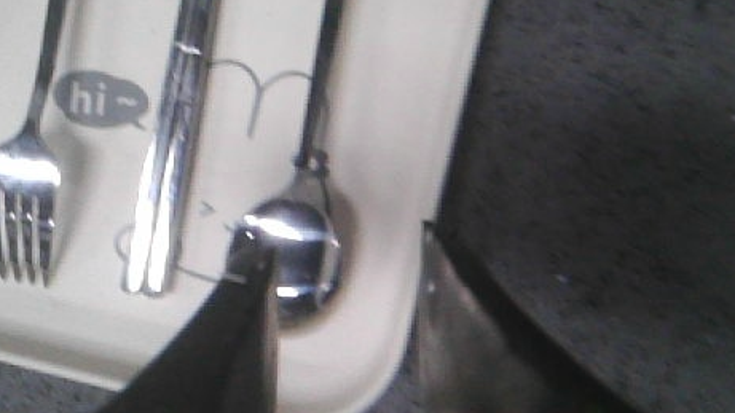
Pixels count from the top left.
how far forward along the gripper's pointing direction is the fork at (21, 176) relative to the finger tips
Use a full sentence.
The axial distance from the jaws to the fork at (21, 176) is 0.120 metres.
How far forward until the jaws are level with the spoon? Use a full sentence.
Along the gripper's pointing direction, the spoon lies ahead of the fingertips by 0.116 metres.
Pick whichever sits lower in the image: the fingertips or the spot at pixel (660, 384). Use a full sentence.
The spot at pixel (660, 384) is lower in the image.
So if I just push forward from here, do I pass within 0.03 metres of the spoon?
no
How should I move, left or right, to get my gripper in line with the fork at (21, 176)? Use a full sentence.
Relative to my fingers, the fork at (21, 176) is on my left.
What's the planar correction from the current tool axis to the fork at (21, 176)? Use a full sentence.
Aligning the claw with the fork at (21, 176) in the end effector's frame takes 0.101 metres left and 0.039 metres down.
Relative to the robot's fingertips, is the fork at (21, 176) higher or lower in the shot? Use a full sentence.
In the shot, the fork at (21, 176) appears higher than the robot's fingertips.
